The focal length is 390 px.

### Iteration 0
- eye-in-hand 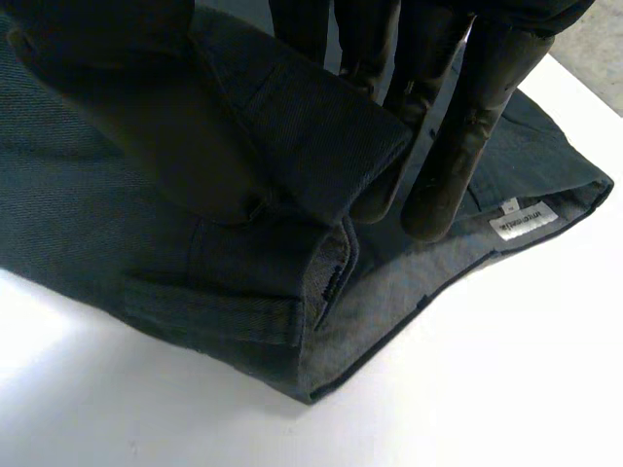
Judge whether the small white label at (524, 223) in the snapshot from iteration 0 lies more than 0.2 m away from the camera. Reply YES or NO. YES.

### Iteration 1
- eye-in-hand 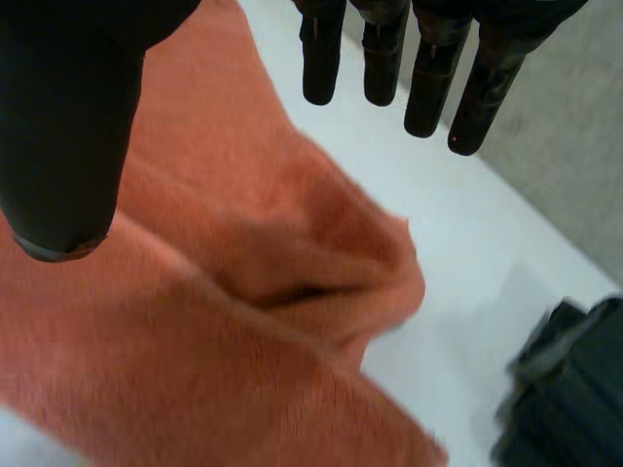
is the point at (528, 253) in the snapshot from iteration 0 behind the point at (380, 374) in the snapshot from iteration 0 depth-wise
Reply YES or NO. YES.
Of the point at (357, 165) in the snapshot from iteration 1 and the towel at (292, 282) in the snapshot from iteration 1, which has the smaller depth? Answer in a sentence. Of the point at (357, 165) in the snapshot from iteration 1 and the towel at (292, 282) in the snapshot from iteration 1, the one in front from the camera's view is the towel at (292, 282) in the snapshot from iteration 1.
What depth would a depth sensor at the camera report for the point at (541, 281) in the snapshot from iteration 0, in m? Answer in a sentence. Looking through the camera, the point at (541, 281) in the snapshot from iteration 0 is about 0.251 m away.
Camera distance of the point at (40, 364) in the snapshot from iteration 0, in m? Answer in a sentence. In camera coordinates, the point at (40, 364) in the snapshot from iteration 0 has a depth of 0.122 m.
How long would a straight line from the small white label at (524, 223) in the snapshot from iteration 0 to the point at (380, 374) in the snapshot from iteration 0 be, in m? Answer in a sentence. As the crow flies, the small white label at (524, 223) in the snapshot from iteration 0 to the point at (380, 374) in the snapshot from iteration 0 is 0.173 m.
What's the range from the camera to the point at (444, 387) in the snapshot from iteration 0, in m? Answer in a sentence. The point at (444, 387) in the snapshot from iteration 0 is at a depth of 0.180 m.
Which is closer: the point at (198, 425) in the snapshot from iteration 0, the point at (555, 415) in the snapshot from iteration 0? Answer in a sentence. Looking at the point at (198, 425) in the snapshot from iteration 0 and the point at (555, 415) in the snapshot from iteration 0, what sits nearer the lens is the point at (198, 425) in the snapshot from iteration 0.
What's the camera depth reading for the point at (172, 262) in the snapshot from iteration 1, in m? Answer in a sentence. The distance from the camera to the point at (172, 262) in the snapshot from iteration 1 is 0.224 m.
